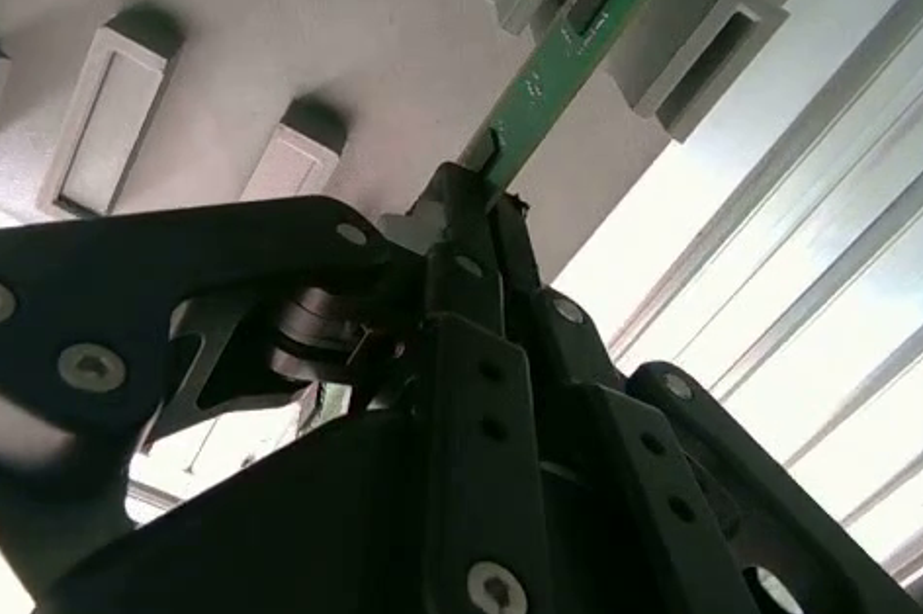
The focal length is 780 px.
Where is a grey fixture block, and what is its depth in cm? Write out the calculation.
Position in the image: (122, 79)
Edge pixels: (72, 100), (145, 127)
Size in pixels = √((145 − 72)² + (127 − 100)²) = 78 px
True size ≈ 1.8 cm
Depth = focal length × true size ÷ size in pixels = 780 × 1.8 ÷ 78 = 18.0 cm
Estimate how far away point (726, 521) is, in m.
0.106
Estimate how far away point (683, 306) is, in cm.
23.8
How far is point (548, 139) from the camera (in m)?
0.204
